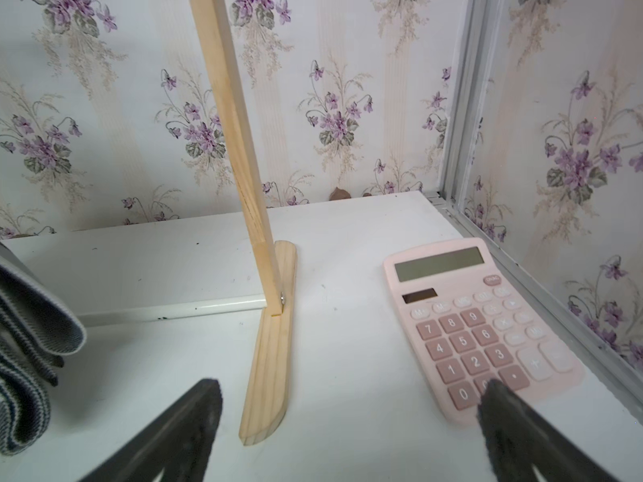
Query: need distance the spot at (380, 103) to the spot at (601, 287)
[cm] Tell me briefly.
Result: The distance separating the spot at (380, 103) and the spot at (601, 287) is roughly 37.9 cm.
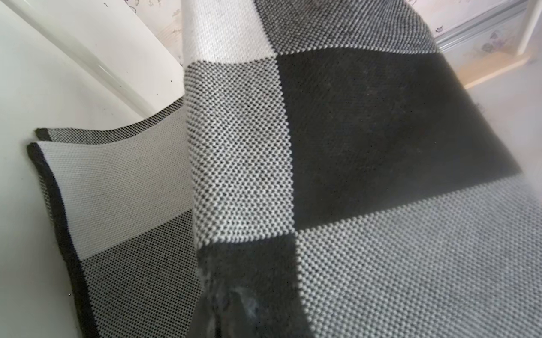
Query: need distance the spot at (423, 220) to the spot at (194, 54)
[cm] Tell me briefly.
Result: The distance separating the spot at (423, 220) and the spot at (194, 54) is roughly 11.2 cm.
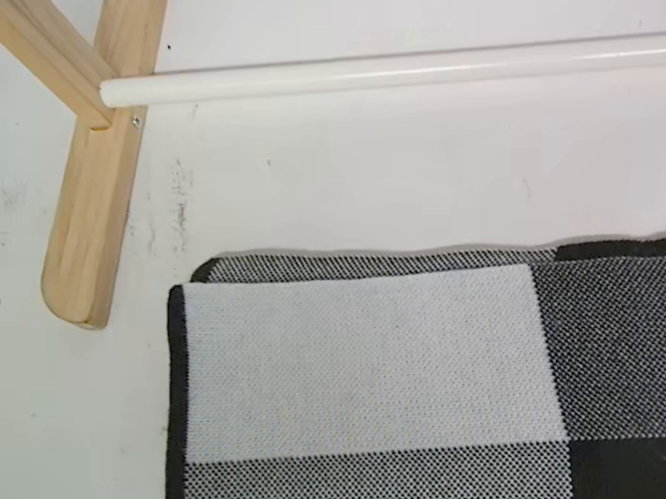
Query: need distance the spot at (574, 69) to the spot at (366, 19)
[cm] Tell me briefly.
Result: The distance separating the spot at (574, 69) and the spot at (366, 19) is roughly 11.8 cm.
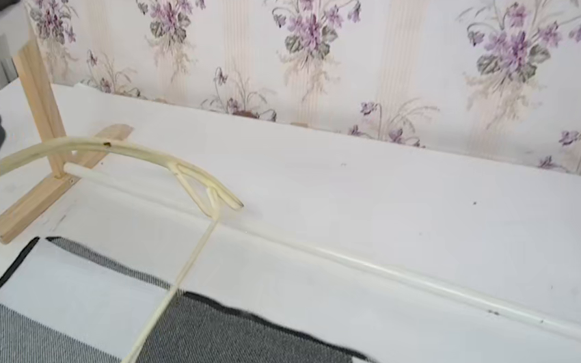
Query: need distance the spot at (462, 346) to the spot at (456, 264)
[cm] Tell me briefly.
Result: The distance separating the spot at (462, 346) and the spot at (456, 264) is roughly 8.6 cm.
